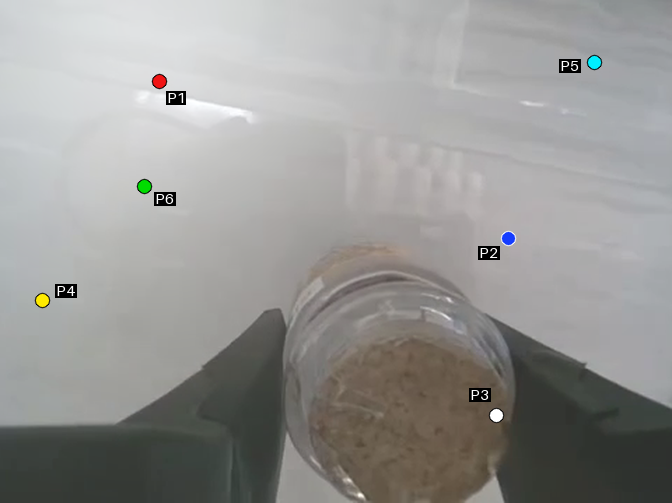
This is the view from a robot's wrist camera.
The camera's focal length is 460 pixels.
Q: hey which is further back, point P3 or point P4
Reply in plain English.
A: Point P4 is further away.
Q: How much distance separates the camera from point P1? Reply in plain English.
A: I'd estimate 11.7 cm.
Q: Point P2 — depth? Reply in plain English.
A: Approximately 13.4 cm.
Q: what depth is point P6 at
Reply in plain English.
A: About 12.1 cm.
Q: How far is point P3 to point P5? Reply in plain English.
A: Around 10.8 cm, point to point.
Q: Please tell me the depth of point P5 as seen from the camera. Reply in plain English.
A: That's 12.7 cm.
